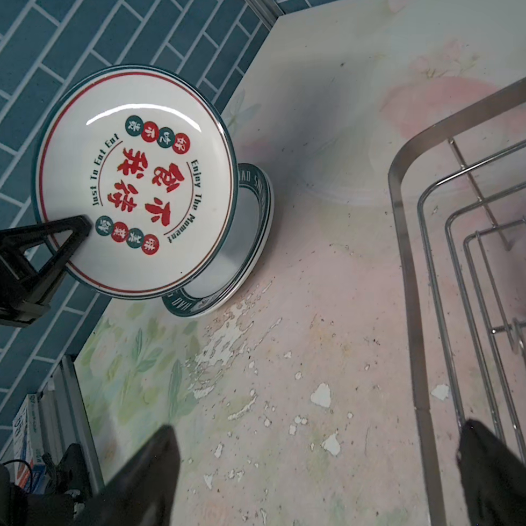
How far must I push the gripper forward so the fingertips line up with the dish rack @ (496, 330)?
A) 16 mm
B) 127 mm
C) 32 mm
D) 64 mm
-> B
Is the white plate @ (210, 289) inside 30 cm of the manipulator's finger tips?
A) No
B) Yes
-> A
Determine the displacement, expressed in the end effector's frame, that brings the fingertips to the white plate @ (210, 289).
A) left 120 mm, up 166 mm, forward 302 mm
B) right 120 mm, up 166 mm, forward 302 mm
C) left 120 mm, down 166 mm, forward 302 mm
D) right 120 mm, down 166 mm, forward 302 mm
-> C
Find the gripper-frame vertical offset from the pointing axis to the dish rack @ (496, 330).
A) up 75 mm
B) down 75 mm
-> B
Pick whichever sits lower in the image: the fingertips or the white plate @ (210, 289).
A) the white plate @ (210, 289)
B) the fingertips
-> B
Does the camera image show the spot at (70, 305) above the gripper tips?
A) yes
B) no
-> A
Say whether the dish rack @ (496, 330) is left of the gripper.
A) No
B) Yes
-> A
